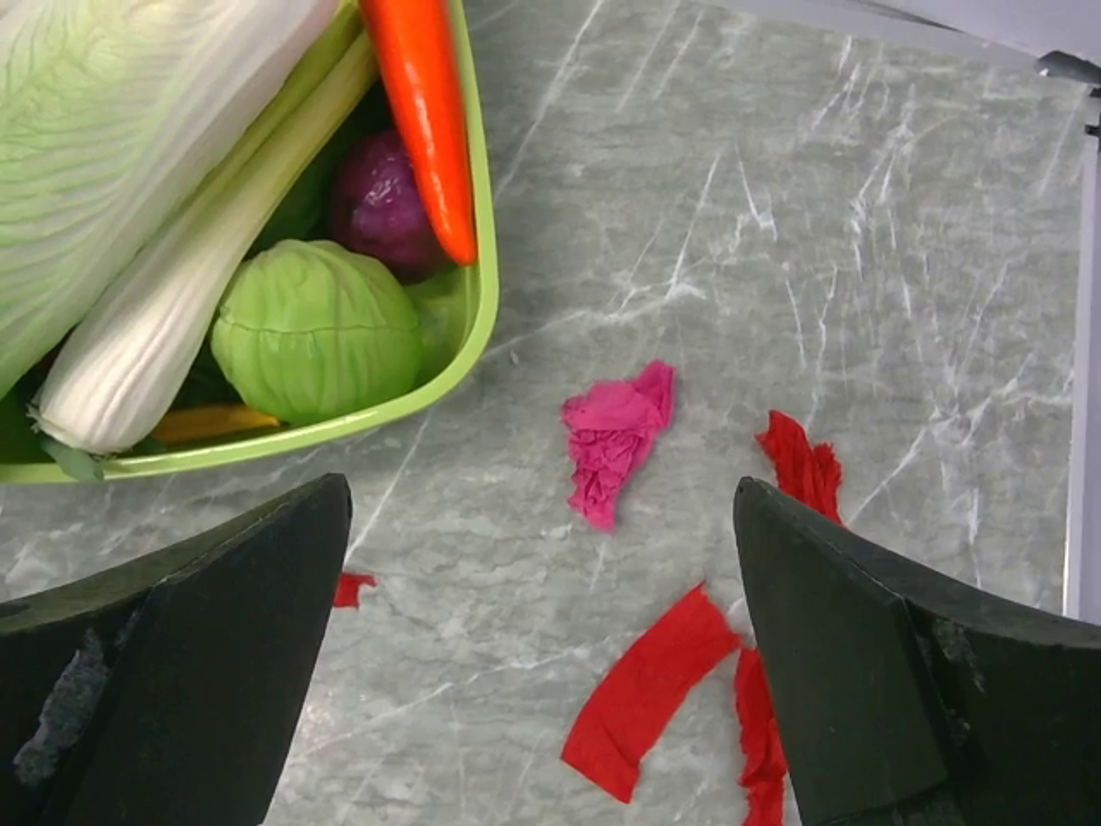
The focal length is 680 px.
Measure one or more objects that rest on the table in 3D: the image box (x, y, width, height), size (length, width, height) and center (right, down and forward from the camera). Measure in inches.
pink cloth: [563, 361, 111, 171], [3.8, 2.1, 1.1], [1.3, 0.4, 14.7] in

